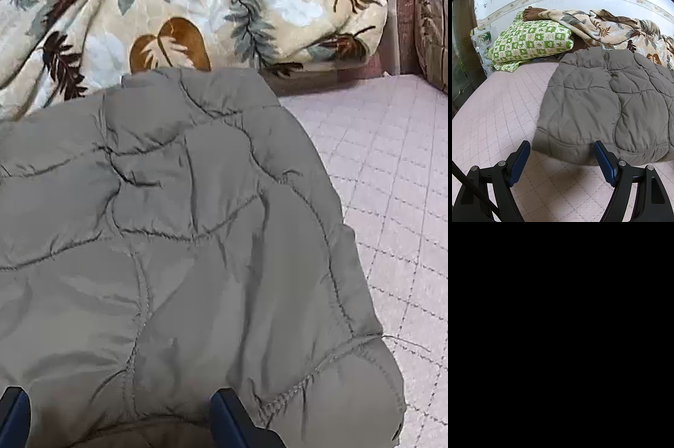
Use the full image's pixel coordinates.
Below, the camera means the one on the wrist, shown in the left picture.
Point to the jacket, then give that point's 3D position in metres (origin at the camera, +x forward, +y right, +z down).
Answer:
[96, 266], at (0.172, -0.061, 0.020)

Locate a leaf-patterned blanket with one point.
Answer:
(136,16)

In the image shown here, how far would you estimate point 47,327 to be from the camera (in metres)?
0.146

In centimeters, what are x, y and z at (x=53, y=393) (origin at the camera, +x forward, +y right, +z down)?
(12.9, -6.8, 6.9)

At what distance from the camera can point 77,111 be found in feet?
0.905

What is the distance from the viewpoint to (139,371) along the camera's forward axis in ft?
0.473

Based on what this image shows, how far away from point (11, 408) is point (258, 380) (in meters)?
0.090

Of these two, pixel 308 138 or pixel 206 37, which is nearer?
pixel 308 138

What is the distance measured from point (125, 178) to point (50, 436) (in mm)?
160

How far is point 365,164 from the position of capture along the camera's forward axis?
13.98 inches

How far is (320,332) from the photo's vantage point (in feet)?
0.459

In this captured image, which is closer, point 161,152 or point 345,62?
point 161,152

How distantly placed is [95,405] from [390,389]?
4.83 inches

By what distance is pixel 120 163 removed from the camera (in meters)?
0.244

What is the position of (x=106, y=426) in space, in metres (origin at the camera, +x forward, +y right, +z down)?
(0.128, -0.044, 0.081)

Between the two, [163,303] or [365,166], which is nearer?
[163,303]

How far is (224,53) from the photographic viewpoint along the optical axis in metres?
0.450

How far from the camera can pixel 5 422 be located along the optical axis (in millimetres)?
74

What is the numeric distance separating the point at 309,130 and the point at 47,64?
14.17 inches
